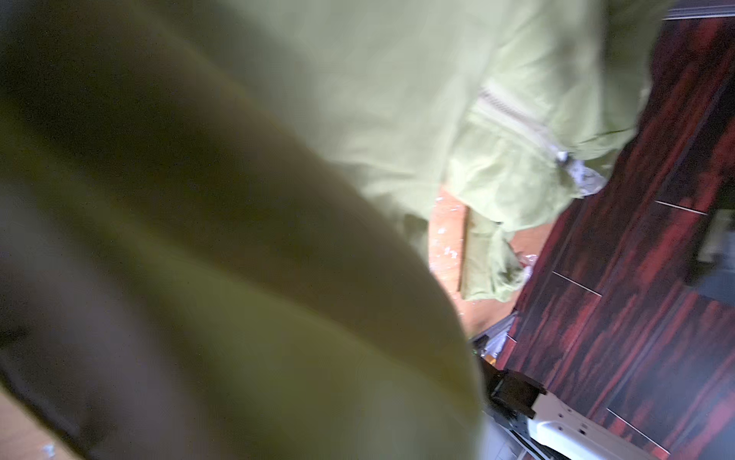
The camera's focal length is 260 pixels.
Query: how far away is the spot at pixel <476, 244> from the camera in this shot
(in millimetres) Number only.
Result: 315
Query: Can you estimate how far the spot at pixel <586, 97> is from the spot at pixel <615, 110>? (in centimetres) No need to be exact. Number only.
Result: 5
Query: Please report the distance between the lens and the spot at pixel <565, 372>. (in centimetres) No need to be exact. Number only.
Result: 68
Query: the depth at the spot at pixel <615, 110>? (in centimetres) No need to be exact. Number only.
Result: 26
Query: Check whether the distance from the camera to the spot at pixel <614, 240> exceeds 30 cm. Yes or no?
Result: Yes
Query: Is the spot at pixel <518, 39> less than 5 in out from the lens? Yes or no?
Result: No
